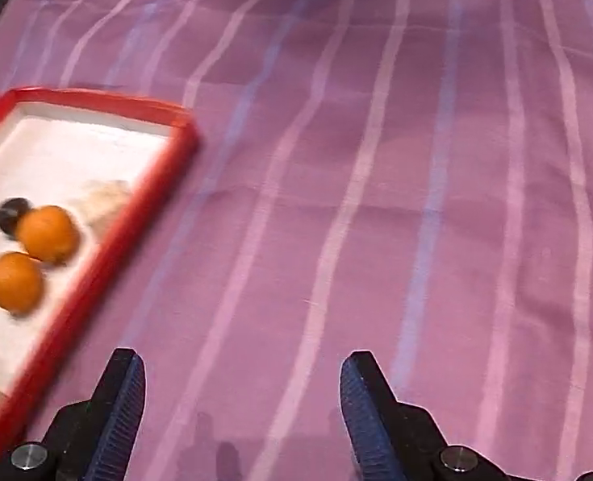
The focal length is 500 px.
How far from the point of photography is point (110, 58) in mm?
362

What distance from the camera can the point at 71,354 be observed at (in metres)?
0.234

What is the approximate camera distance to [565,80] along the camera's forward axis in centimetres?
27.7

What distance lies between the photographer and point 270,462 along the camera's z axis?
193mm

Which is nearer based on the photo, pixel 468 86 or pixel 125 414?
pixel 125 414

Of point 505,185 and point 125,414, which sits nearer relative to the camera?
point 125,414

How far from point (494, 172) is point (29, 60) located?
0.393 m

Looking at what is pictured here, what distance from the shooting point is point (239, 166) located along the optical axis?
0.934 ft

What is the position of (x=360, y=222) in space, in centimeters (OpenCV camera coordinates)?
(3.2, -0.9, 25.1)

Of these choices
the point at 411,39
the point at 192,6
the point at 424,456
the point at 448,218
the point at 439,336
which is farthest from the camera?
the point at 192,6

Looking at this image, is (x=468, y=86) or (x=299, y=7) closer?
(x=468, y=86)

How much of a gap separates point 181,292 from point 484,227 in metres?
0.156

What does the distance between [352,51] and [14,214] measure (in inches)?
10.00

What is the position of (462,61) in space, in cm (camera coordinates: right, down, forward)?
(11.4, -11.9, 30.5)

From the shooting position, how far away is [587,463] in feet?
0.542

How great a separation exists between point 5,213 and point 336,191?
208 mm

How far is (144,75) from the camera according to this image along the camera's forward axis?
34.2 centimetres

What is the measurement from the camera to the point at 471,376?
0.198 meters

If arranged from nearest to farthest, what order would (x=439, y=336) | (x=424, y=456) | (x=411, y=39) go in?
(x=424, y=456) → (x=439, y=336) → (x=411, y=39)

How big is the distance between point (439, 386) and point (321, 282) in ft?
0.247

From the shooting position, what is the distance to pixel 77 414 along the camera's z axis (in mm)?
85

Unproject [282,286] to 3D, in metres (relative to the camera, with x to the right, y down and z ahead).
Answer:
(-0.007, 0.022, 0.239)

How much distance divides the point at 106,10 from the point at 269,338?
348 mm
